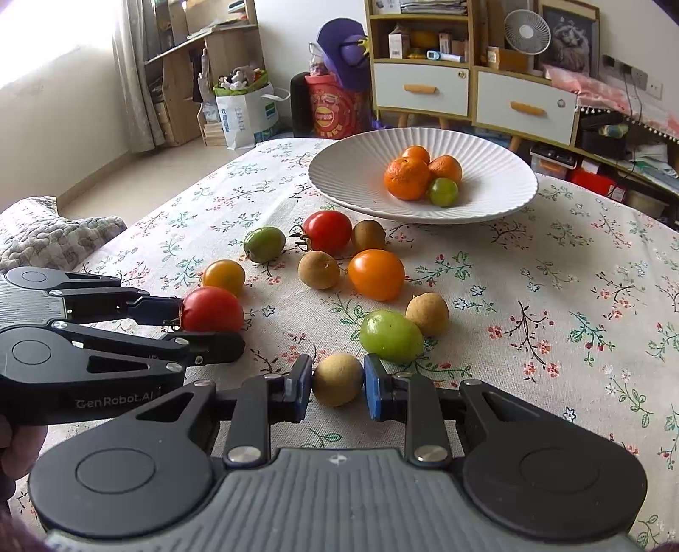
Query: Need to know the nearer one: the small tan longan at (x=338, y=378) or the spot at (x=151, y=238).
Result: That would be the small tan longan at (x=338, y=378).
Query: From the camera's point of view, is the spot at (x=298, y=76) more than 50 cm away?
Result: Yes
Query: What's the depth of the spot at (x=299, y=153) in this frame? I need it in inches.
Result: Approximately 16.6 in.
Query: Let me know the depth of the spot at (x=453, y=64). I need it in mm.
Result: The camera is 828 mm from the spot at (x=453, y=64).
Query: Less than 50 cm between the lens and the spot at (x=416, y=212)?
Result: Yes
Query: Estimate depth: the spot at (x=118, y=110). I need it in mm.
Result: 1581 mm or so.
